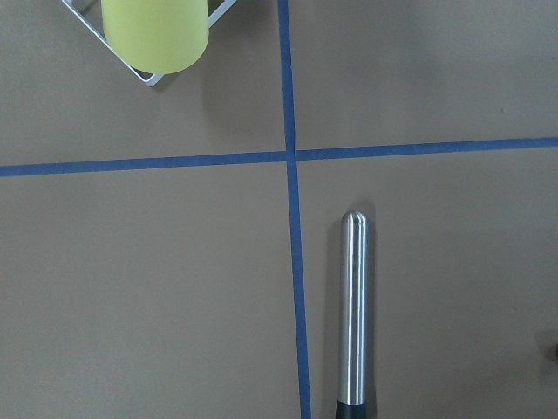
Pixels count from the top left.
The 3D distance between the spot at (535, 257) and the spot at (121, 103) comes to 419 mm.
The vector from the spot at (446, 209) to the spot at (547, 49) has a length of 182 mm.
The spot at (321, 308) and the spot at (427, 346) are 108 mm apart.
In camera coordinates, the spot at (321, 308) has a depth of 384 mm.
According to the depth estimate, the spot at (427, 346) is 386 mm from the camera.
